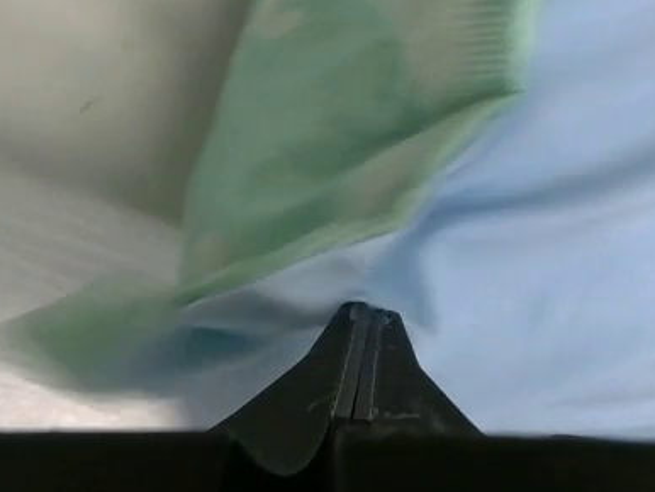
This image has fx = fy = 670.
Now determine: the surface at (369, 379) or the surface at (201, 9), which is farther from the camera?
the surface at (201, 9)

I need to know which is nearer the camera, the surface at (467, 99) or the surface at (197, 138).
the surface at (467, 99)

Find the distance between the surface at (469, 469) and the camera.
approximately 32 millimetres

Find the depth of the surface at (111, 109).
approximately 248 millimetres

